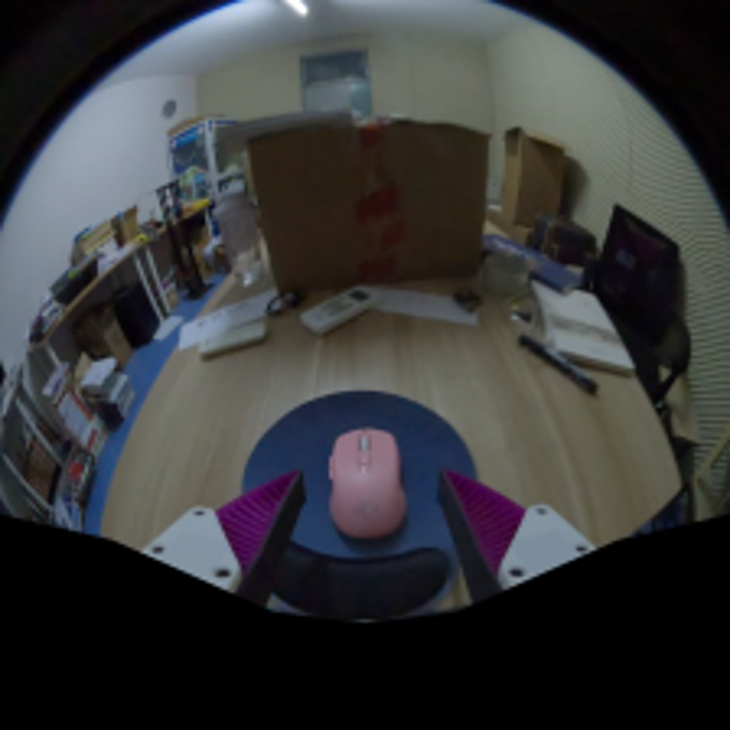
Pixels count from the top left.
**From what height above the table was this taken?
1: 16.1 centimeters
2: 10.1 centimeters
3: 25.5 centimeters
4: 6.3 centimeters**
3

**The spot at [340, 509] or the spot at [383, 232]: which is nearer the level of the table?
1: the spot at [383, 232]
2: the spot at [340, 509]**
2

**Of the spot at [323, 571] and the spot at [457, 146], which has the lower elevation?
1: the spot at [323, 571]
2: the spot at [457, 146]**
1

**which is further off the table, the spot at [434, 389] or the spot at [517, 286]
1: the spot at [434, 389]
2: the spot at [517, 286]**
2

